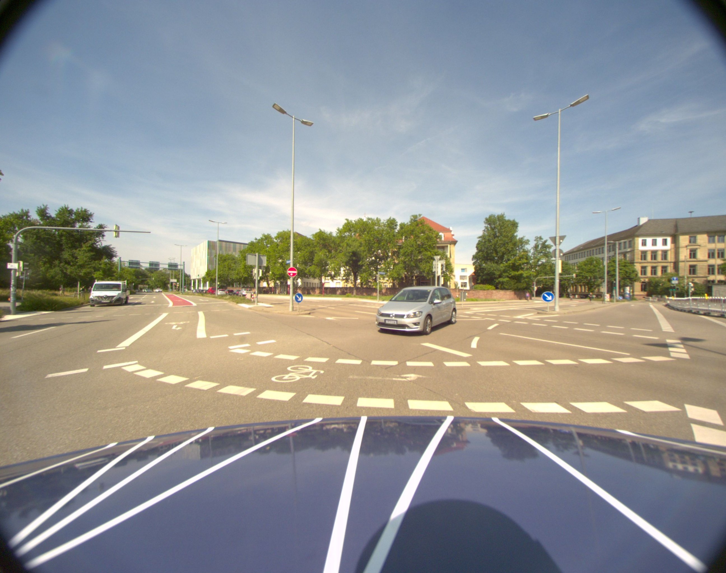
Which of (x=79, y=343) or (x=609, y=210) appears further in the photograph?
(x=609, y=210)

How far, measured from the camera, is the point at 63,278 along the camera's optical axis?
47433mm

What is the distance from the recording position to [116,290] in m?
23.1

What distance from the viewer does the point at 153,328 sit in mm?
11018

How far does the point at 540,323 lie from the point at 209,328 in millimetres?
14387

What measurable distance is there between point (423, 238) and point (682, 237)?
3140 inches

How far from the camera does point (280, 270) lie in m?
65.1

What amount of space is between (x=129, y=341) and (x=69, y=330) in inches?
208

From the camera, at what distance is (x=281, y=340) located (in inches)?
323

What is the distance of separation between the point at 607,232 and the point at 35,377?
48.2 meters

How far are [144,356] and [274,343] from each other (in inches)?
122

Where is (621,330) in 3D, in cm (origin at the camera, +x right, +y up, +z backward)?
(934, -151, -927)

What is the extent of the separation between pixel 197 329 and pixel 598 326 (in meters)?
16.5

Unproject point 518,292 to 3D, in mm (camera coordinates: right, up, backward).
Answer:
(36723, -743, -60684)

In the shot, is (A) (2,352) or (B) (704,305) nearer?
(A) (2,352)

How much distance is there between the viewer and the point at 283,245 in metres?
68.3

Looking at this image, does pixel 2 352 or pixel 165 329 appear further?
pixel 165 329

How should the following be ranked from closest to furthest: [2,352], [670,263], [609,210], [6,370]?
[6,370] → [2,352] → [609,210] → [670,263]

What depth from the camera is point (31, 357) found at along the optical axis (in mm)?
6407

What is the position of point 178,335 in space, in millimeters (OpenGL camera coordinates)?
(-6748, -1665, -9273)

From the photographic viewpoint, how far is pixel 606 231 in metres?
33.2

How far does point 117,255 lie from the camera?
61437mm

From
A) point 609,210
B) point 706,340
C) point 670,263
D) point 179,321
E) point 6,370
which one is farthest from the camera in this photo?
point 670,263
